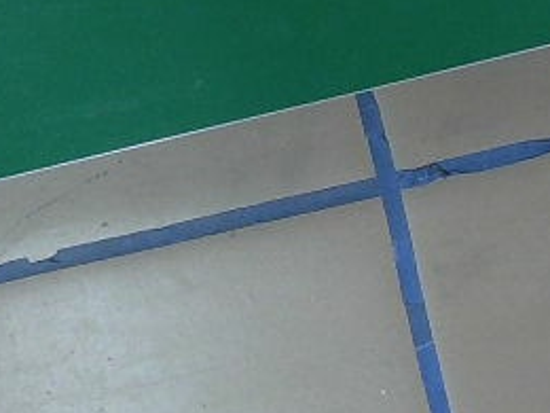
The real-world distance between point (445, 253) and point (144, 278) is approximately 15.6 cm.
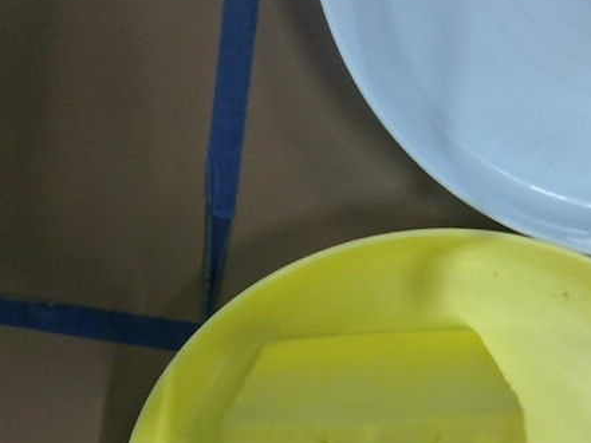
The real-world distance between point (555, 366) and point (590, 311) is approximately 2.1 cm.
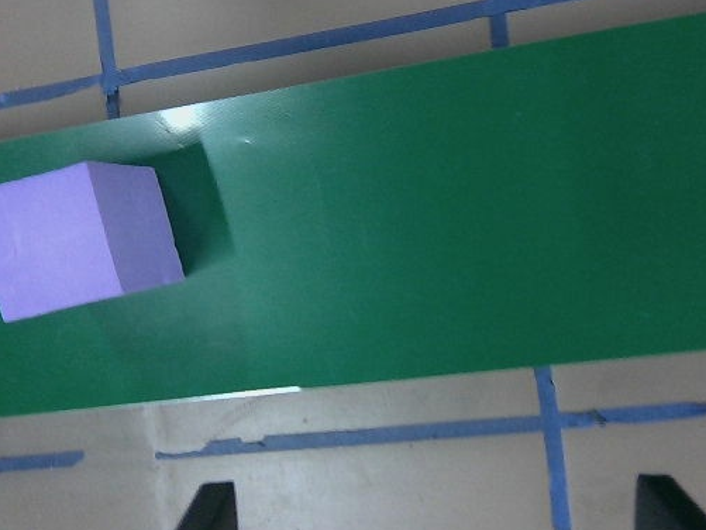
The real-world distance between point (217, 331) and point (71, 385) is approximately 9.0 cm.
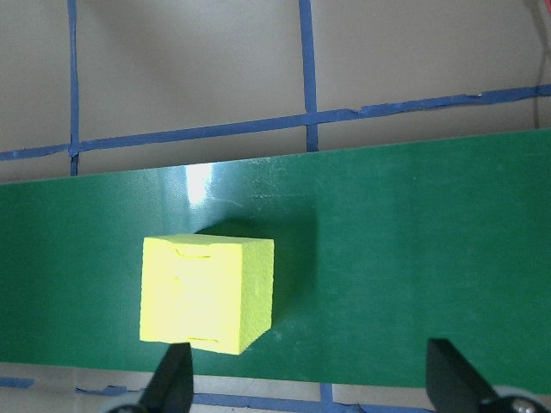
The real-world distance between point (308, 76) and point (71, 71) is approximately 25.2 cm.
